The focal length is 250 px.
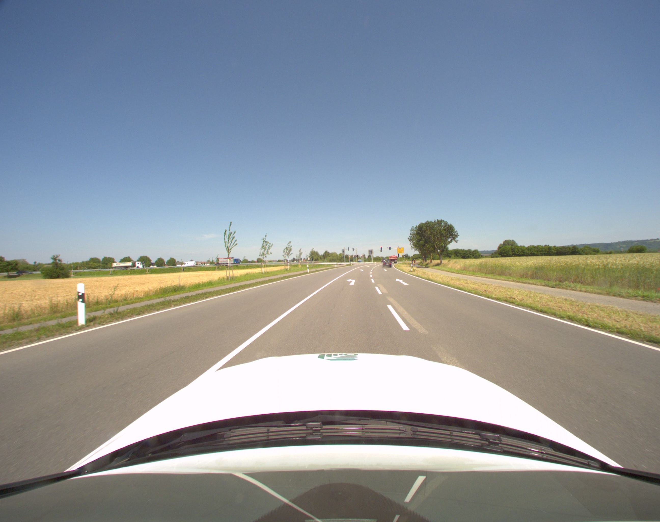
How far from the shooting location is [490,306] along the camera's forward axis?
26.7ft

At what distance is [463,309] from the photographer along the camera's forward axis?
757cm

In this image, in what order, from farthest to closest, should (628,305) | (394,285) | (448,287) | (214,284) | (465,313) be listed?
(214,284) > (394,285) > (448,287) > (628,305) > (465,313)

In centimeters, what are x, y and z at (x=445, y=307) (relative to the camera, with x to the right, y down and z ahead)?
(353, 151, 787)

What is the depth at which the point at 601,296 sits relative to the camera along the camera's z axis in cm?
1011

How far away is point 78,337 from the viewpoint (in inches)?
199

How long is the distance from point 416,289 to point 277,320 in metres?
8.55

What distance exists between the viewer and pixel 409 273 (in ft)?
90.7

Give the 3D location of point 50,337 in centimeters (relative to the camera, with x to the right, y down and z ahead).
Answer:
(-593, 160, 516)

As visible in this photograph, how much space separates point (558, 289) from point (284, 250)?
49.5 m

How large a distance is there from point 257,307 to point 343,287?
6.83 meters

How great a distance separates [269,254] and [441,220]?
109ft

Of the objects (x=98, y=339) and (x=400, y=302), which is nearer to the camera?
(x=98, y=339)

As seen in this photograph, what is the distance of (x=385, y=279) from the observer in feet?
62.8

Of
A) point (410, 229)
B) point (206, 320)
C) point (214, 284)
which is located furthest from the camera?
point (410, 229)

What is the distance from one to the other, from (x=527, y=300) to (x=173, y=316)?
1162 centimetres

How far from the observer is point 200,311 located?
25.5 ft

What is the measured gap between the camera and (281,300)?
31.4ft

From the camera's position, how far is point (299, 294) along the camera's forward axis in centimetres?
1122

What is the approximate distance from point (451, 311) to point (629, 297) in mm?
8625

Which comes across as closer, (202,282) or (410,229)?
(202,282)

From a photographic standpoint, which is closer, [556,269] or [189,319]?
[189,319]

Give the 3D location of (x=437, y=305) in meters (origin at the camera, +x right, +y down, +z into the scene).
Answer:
(3.45, 1.51, 8.24)
